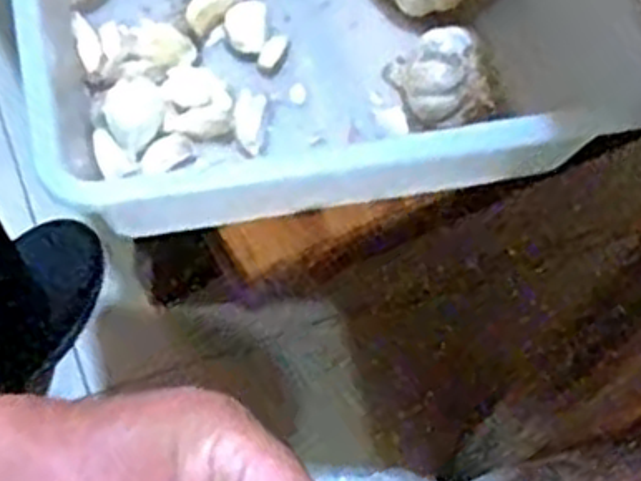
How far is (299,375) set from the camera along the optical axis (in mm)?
926

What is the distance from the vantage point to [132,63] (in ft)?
1.688

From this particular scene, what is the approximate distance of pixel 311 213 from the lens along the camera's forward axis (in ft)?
1.641

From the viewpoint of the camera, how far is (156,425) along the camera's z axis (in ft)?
1.029

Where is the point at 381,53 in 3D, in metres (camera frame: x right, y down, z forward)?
(0.030, -0.093, 0.544)

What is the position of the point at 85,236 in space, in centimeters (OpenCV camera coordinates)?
(-20.1, -0.3, 91.2)

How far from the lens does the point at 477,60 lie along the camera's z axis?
504 millimetres

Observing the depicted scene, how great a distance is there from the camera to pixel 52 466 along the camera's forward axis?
31.0cm

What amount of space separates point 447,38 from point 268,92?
8.9 centimetres

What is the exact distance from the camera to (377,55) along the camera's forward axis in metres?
0.544

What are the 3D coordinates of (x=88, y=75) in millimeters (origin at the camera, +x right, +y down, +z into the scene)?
(-111, -78, 511)

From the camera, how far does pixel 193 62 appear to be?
52.3cm

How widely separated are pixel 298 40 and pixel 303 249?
0.113 metres

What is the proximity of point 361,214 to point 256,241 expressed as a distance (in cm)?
5.1

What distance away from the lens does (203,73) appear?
20.56 inches
